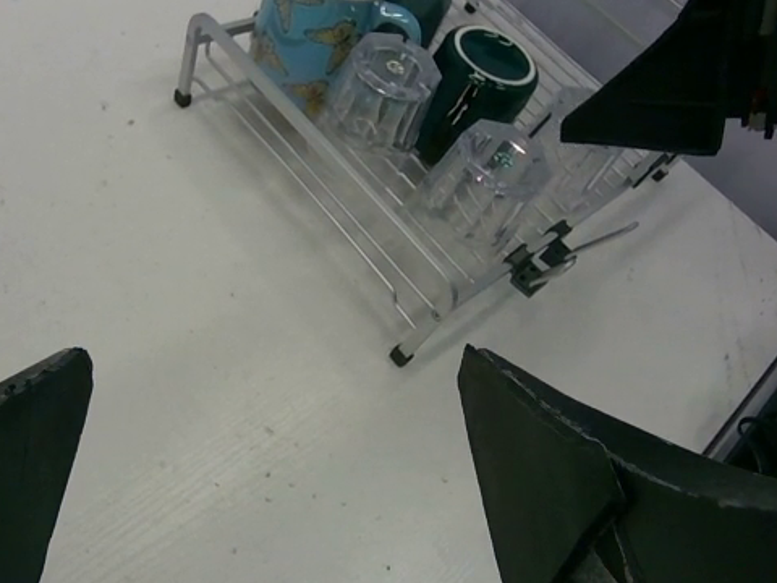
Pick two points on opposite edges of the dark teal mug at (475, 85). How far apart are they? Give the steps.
Physical size ≈ 12.1 cm
Edges: (424, 163), (507, 37)
Size in the image = √((507 - 424)² + (163 - 37)²) = 151 px
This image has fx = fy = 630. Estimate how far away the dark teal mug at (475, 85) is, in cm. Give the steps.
Depth = focal length · physical size / size in the image = 630 · 12.1 / 151 = 50.5 cm
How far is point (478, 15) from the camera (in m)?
0.76
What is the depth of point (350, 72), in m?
0.44
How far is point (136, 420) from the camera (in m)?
0.40
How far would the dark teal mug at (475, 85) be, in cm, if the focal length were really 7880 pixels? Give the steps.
Depth = focal length · physical size / size in the image = 7880 · 12.1 / 151 = 631.4 cm
